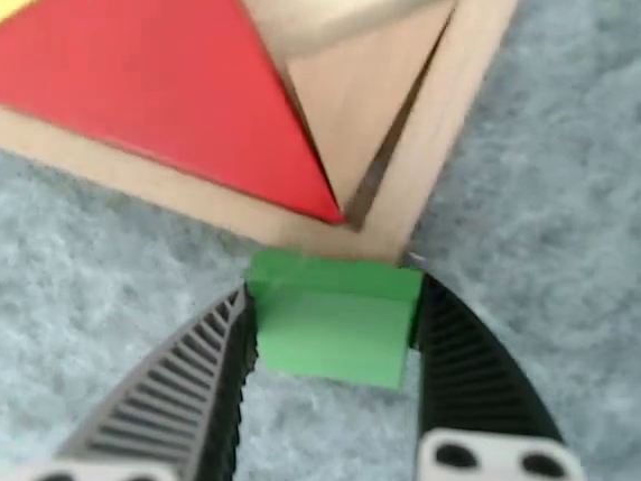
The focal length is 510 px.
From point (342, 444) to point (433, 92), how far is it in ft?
0.310

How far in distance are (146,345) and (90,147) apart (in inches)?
2.13

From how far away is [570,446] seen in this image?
13.5 cm

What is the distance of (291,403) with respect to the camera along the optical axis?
13.5 cm

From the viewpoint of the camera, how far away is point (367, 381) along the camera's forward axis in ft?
0.397

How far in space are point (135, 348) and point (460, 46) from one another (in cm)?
10.7

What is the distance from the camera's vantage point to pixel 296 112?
106 millimetres

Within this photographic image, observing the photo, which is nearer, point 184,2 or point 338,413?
point 184,2

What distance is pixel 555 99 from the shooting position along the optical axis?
0.098m

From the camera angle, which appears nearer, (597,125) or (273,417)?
(597,125)

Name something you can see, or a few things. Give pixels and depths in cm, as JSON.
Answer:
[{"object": "red triangle", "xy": [152, 75], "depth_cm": 10.2}, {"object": "grey carpet", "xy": [63, 301], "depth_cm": 13.3}, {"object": "tray", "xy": [455, 110], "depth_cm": 10.1}]

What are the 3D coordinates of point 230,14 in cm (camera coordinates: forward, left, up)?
(9.7, 1.7, 4.3)

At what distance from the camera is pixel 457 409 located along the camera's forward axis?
83 millimetres

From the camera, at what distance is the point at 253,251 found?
0.123 metres

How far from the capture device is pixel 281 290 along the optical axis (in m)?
0.108

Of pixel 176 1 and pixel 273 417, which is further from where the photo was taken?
pixel 273 417

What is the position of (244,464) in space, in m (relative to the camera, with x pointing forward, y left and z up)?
(0.144, 0.021, -0.063)

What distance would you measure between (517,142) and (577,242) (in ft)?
0.091
